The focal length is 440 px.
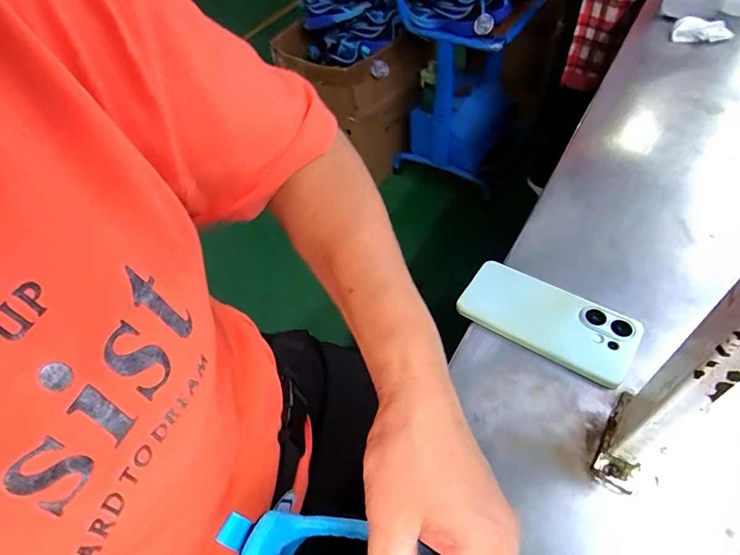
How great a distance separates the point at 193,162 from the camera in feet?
0.73

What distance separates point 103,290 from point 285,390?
0.753 feet

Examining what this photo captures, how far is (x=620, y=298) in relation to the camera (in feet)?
1.50

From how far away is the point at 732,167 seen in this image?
57.5cm

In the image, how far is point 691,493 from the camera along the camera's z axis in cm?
33.5

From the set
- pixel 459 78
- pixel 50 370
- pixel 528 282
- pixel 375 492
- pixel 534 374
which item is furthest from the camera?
pixel 459 78

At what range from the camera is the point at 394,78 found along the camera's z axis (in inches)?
59.07

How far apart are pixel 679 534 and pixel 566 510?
0.250 feet

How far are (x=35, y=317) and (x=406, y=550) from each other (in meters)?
0.17

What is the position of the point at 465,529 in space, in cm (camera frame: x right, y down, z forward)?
(3.9, 10.1, 17.9)

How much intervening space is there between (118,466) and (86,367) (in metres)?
0.05

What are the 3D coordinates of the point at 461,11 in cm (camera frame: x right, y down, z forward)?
(24.6, -71.6, 119.3)

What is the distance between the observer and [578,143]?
64.3cm

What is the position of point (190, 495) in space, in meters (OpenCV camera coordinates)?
(-0.096, 0.117, 0.237)

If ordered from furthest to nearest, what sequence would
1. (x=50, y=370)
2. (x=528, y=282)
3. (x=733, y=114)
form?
(x=733, y=114), (x=528, y=282), (x=50, y=370)

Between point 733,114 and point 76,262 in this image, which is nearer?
point 76,262

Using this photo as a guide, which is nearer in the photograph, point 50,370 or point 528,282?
point 50,370

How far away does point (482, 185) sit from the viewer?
1.54m

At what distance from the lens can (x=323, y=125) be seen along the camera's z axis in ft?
0.95

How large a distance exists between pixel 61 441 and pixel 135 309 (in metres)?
0.05

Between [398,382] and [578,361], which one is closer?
[398,382]

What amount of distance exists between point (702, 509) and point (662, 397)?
0.401ft

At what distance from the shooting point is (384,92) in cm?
154.8
